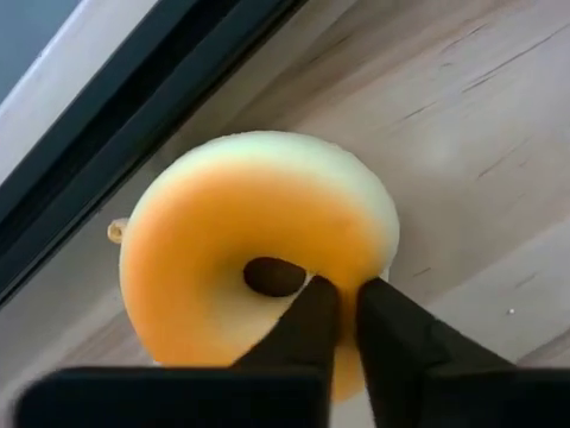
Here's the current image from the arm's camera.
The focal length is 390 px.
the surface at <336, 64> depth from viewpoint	4.2 inches
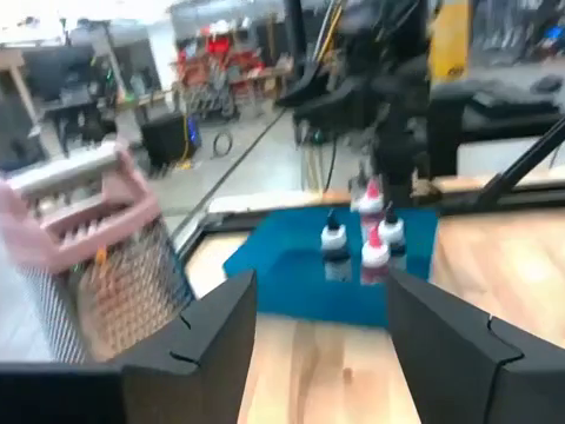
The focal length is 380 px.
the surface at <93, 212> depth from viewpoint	14.0 inches
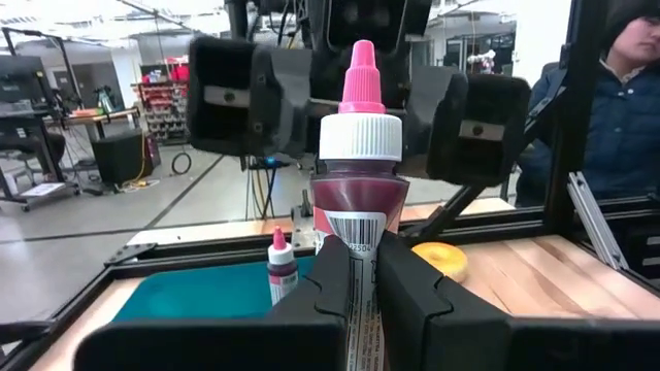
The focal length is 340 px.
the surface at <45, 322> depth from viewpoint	15.3 inches
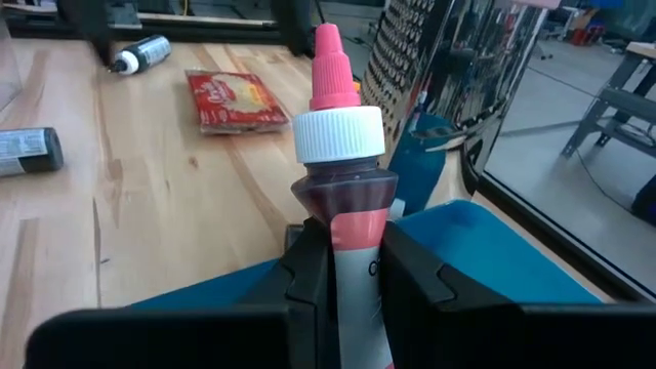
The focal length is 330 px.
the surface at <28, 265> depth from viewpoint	8.3 inches
